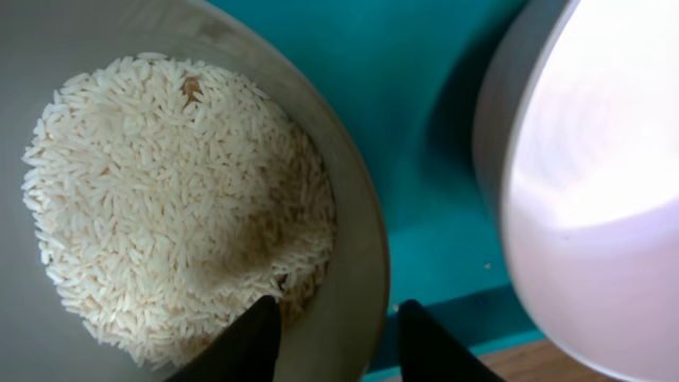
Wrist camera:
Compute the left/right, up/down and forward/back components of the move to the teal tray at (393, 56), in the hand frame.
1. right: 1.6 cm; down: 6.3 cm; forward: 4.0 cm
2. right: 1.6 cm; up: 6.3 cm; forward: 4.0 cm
2
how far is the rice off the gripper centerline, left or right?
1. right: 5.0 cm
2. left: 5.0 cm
2
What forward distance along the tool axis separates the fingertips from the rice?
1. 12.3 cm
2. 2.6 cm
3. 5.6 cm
2
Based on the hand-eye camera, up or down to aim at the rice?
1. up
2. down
1
